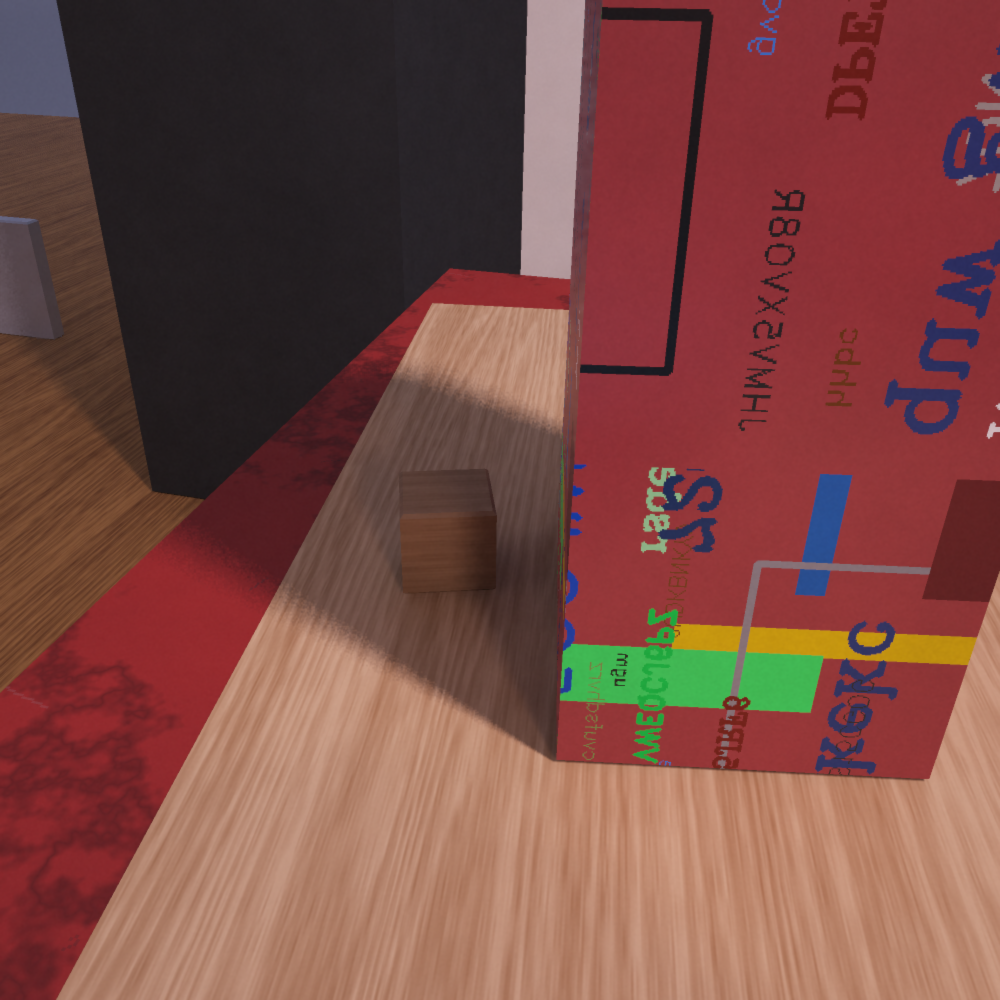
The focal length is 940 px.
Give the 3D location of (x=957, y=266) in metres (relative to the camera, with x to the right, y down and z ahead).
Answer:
(0.060, -0.030, 0.123)

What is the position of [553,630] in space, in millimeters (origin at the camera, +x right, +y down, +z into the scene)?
(12, 28, 206)

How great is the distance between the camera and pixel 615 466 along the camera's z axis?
0.462 feet

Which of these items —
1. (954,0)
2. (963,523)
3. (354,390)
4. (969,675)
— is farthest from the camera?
(354,390)

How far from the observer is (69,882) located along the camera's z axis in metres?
0.15

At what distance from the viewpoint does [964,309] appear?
4.96 inches

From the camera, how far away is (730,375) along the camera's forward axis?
0.13 m

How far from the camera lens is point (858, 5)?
0.11m

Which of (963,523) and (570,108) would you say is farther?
(570,108)

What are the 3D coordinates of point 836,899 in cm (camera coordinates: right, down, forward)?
(5.3, 6.3, 14.8)

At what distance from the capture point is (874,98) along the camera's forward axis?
114 millimetres

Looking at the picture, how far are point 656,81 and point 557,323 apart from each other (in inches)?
10.33

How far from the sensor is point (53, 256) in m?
2.75

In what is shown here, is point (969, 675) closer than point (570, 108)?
Yes

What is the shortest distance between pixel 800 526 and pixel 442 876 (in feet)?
0.26

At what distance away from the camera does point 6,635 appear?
48.92 inches

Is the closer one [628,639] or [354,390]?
[628,639]

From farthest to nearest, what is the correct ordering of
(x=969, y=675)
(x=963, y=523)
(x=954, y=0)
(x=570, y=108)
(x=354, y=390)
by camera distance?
1. (x=570, y=108)
2. (x=354, y=390)
3. (x=969, y=675)
4. (x=963, y=523)
5. (x=954, y=0)

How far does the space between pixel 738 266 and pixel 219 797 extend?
0.12 metres

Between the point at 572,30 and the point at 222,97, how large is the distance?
804 millimetres

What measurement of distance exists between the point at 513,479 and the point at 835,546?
129 millimetres

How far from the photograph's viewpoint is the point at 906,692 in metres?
0.16
